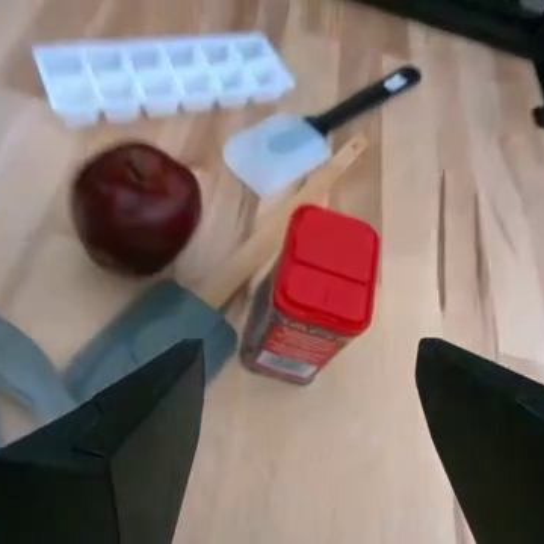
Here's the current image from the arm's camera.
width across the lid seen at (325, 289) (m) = 0.05
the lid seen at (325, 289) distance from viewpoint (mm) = 237
